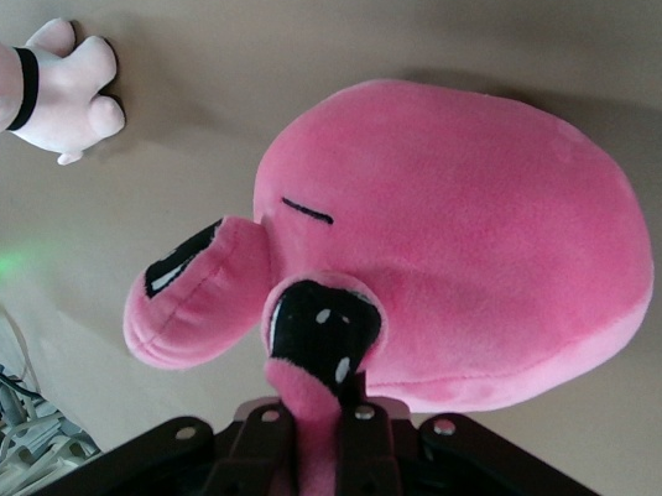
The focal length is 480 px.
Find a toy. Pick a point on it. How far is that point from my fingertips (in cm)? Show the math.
Where the fingertips would meet: at (329, 375), depth ≈ 16.4 cm
Toy: at (37, 90), depth ≈ 40.3 cm
Ahead = object depth - fingertip depth = 40.3 - 16.4 = 23.9 cm
Right of the fingertips ≈ -26.4 cm
Down from the fingertips ≈ -15.4 cm
Distance = √(ahead² + right² + down²) = √(23.9² + (-26.4)² + (-15.4)²) = 38.8 cm
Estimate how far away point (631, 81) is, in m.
0.244
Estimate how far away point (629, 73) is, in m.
0.243
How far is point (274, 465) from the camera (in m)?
0.092
